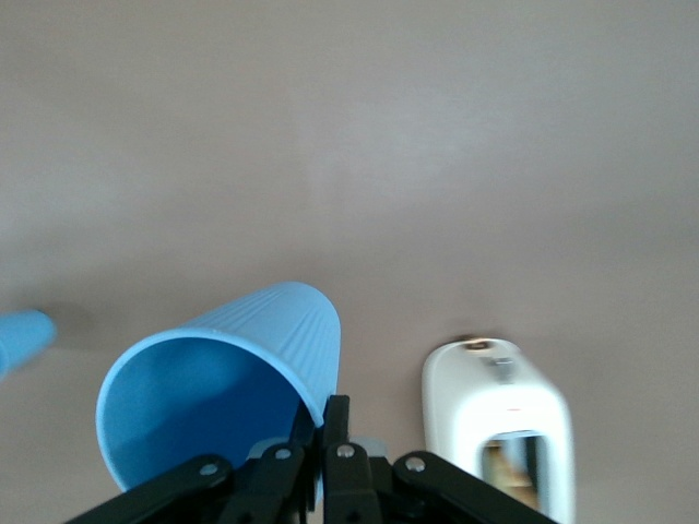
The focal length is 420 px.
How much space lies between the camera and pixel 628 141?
563 millimetres

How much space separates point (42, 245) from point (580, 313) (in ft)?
2.545

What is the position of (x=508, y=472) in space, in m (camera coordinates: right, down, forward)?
(0.183, 0.245, 0.492)

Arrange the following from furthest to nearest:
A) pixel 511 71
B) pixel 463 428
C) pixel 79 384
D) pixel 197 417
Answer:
pixel 79 384
pixel 511 71
pixel 463 428
pixel 197 417

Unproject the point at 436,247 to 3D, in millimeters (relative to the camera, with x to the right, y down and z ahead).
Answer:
(117, -23, 591)

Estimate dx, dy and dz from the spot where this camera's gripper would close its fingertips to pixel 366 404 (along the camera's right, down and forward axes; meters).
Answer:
(0.032, 0.152, 0.471)

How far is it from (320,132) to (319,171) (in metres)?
0.052

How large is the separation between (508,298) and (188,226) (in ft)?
1.521

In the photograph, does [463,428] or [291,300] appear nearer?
[291,300]

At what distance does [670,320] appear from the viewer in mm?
607

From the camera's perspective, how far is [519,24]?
1.767 feet

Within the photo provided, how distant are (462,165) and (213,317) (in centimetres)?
48.8

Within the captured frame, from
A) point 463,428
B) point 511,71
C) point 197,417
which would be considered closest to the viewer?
point 197,417

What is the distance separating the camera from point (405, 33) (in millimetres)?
542

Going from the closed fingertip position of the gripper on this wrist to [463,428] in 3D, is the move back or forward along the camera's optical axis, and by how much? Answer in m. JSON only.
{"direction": "forward", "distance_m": 0.323}

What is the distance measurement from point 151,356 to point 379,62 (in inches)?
19.74

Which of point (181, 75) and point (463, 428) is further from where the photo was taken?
point (181, 75)

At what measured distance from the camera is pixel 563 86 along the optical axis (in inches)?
21.73

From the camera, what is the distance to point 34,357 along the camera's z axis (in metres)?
0.624

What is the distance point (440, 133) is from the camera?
564 millimetres

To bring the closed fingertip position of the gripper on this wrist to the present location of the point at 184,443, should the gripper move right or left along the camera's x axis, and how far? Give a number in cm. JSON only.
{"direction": "left", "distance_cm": 5.7}

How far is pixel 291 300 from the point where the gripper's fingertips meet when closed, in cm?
5.6

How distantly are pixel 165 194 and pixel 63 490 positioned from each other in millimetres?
504

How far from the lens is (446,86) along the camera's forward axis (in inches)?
21.77

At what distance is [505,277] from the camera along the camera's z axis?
1.963 ft

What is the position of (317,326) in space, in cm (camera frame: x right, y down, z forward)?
(-1.6, 2.8, 18.8)

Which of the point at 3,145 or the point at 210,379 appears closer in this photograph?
the point at 210,379
